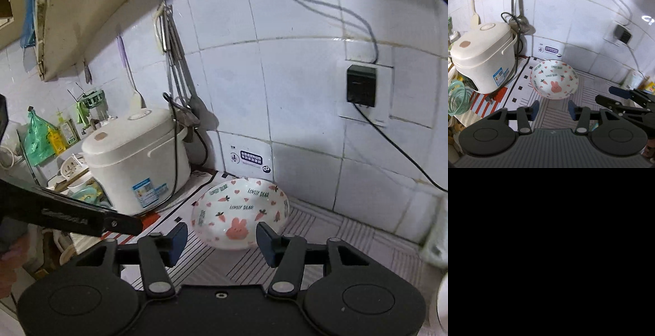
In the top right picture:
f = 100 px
(1) Give me the range from the camera to the white rice cooker at pixel (482, 57). Use millimetres. Digits only.
Solution: 206
(2) The bunny plate at pixel (554, 81) to the spot at pixel (542, 95), how far (millimetres)? Digits only.
Solution: 91
(3) Say the depth of the bunny plate at pixel (554, 81). Use millimetres. Digits only.
Solution: 413
